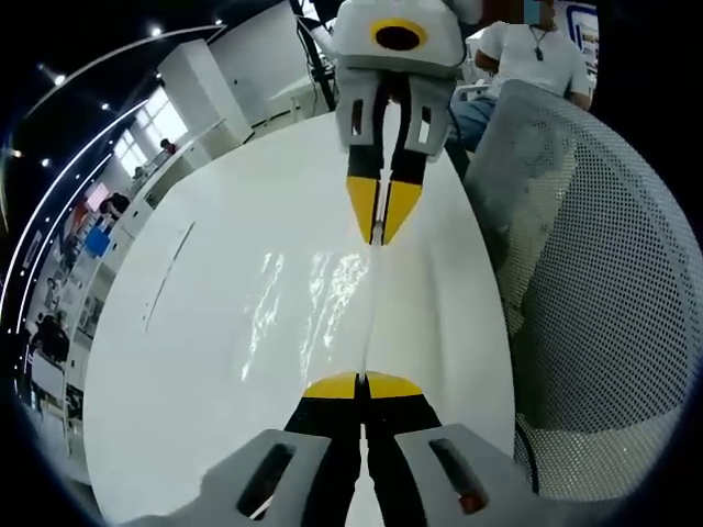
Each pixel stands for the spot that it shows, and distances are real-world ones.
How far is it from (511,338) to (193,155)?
142.51 inches

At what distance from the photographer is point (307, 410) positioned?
76 mm

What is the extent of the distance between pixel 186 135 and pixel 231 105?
1225 millimetres

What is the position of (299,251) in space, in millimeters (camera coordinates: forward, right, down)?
(303, -77, -16)

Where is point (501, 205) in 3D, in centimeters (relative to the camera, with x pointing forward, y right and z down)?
(21.7, 16.0, -6.4)

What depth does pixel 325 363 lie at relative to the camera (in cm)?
20.6

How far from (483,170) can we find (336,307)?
24.2cm

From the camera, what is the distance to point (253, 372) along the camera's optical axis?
0.713ft

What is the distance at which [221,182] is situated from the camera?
0.58 meters

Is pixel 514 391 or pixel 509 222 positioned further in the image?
pixel 509 222

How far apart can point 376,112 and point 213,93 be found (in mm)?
4279

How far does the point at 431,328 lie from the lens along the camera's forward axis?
0.20m

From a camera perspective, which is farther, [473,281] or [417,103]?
[473,281]

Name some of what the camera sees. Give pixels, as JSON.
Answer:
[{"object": "white table", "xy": [165, 362]}, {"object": "clear plastic zip bag", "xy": [330, 318]}]

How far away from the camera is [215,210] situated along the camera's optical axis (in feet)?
1.55

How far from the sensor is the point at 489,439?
124 millimetres

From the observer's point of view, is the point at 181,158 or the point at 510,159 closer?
the point at 510,159

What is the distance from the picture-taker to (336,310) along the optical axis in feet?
0.78
